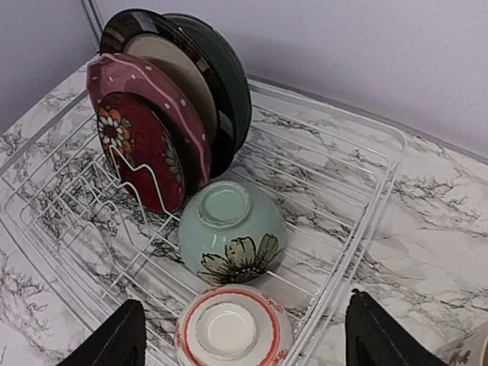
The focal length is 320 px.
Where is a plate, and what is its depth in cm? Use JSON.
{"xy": [214, 46], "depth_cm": 29.3}
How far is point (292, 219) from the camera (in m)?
0.377
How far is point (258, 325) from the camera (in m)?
0.231
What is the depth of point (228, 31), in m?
0.547
